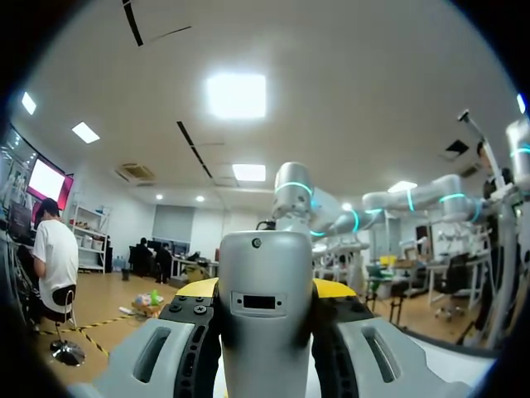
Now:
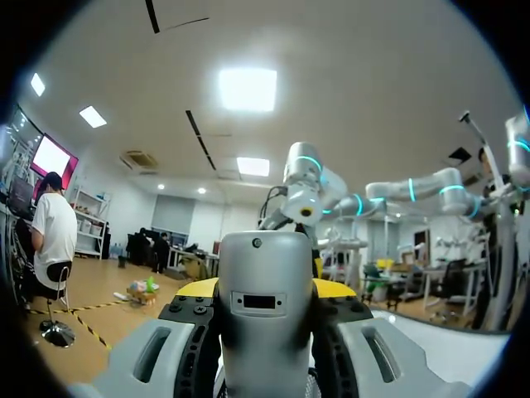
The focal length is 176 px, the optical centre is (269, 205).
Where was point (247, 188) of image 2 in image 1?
[245, 194]
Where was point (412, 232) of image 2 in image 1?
[414, 226]
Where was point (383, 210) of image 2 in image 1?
[380, 221]
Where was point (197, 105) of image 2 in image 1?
[188, 115]
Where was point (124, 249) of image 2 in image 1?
[127, 261]
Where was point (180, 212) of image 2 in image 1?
[180, 221]
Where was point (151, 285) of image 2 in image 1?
[156, 298]
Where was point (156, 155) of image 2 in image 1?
[151, 167]
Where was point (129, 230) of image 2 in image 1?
[130, 242]
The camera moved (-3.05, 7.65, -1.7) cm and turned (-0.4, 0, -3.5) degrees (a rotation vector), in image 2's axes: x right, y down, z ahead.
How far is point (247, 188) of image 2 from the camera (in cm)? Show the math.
In image 1: (245, 194)
Lens distortion: small
Corrected for the turn = (245, 194) rotated by (0.4, 0, 3.5) degrees = (246, 191)
Parallax in y = 191 - 188 = 3 px, too small to triangulate
Depth ≈ 428.0 cm
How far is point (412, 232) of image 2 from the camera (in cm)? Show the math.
In image 1: (414, 226)
Lens distortion: too large to triangulate
Depth ≈ 403.0 cm
